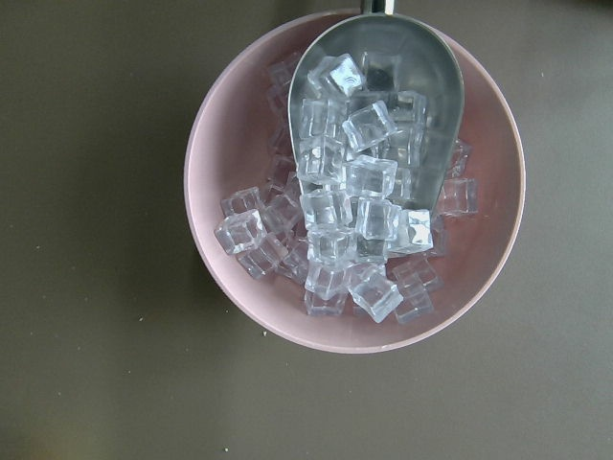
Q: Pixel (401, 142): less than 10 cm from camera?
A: nope
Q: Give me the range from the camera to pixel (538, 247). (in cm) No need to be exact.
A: 36 cm
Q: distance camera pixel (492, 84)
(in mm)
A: 257 mm
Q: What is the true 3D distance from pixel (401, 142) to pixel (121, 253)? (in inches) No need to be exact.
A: 9 in
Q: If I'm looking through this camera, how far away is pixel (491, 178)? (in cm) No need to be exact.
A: 29 cm
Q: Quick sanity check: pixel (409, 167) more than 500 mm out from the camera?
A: nope
